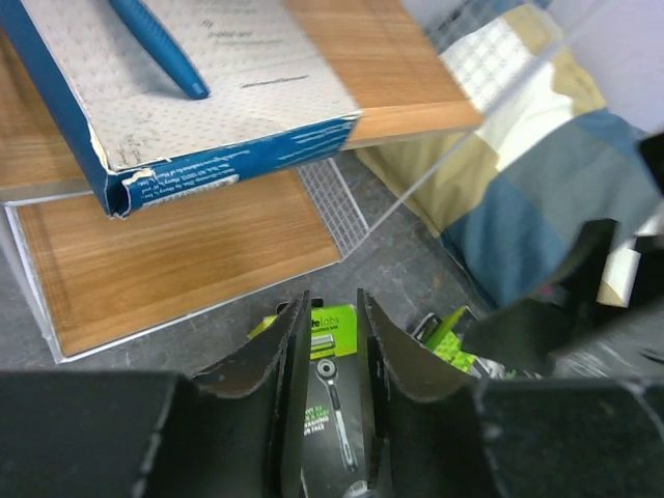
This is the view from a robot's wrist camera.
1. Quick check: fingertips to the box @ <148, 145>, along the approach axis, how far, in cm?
3.4 cm or so.
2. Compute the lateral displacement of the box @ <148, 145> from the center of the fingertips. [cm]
Best guess: 6.2 cm left.
